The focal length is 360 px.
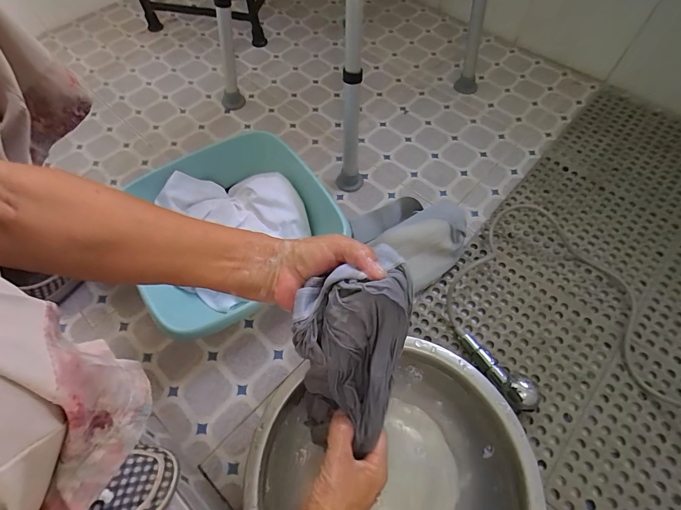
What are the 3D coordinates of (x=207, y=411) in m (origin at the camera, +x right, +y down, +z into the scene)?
(-0.201, 0.236, 0.544)

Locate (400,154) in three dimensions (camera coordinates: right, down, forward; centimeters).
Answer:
(13.4, -22.5, 80.4)

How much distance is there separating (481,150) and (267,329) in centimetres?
60.5

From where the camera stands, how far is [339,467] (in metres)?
0.339

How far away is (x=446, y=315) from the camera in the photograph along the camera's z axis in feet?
2.001

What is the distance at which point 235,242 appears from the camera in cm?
33.6

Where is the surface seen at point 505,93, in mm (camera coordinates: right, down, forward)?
(421, -411, 916)

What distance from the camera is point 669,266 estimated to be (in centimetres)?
65.9

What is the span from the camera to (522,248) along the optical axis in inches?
26.46

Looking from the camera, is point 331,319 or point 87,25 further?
point 87,25

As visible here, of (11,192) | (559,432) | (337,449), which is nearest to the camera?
(11,192)

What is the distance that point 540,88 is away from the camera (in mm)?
924

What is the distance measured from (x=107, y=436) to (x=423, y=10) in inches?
52.42

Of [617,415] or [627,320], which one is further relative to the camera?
[627,320]

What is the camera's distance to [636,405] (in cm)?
53.6

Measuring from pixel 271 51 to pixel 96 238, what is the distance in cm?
94.8

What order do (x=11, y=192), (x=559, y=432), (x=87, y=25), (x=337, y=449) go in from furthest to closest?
(x=87, y=25) > (x=559, y=432) > (x=337, y=449) > (x=11, y=192)

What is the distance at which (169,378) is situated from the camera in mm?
564

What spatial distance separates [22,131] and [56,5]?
105.9cm

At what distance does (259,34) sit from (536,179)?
2.725ft

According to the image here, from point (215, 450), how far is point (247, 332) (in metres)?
0.177

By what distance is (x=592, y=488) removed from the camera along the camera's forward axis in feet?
1.594

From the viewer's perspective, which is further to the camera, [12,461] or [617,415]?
[617,415]
